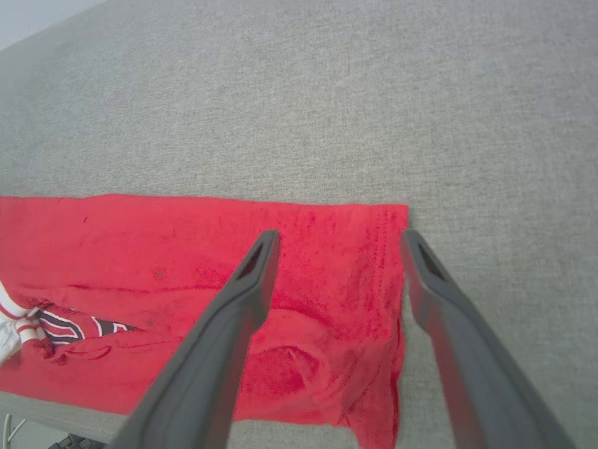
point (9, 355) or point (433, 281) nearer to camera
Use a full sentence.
Measured from the camera, the closer of point (9, 355) and point (433, 281) is point (433, 281).
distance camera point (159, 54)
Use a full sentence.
From the viewpoint of this photo, point (159, 54) is 30.7 centimeters away.
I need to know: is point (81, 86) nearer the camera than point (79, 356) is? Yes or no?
No.
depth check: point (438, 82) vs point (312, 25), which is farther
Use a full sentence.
Checking point (438, 82) against point (312, 25), the farther from the camera turns out to be point (312, 25).
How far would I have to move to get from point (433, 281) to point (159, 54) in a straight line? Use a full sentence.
Going straight from point (433, 281) to point (159, 54) covers 33.8 centimeters.
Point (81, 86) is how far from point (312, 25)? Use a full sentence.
The real-world distance between point (312, 25) and point (81, 86) is approximately 26.0 centimeters.
